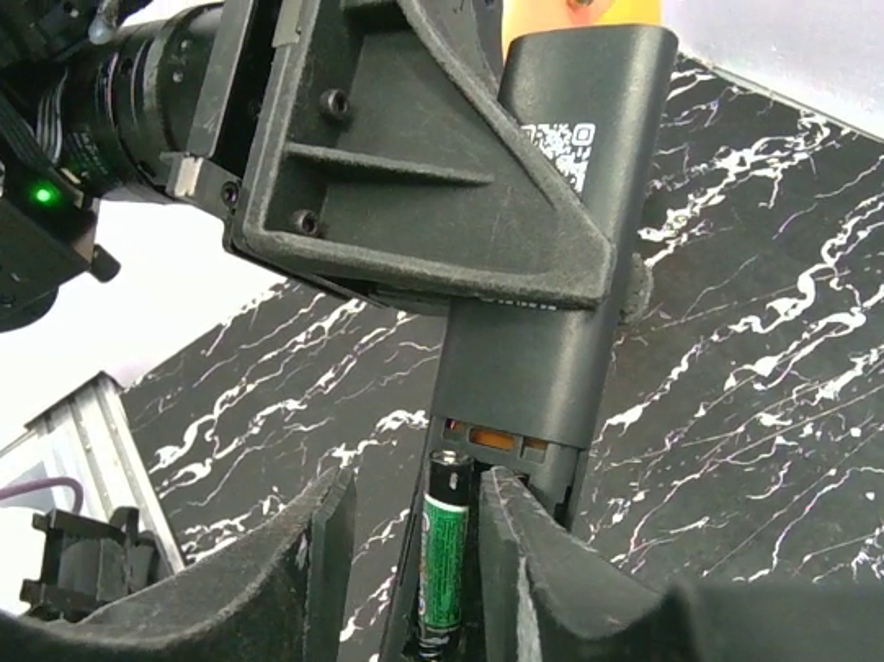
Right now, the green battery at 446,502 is 0.8 cm from the gripper tips.
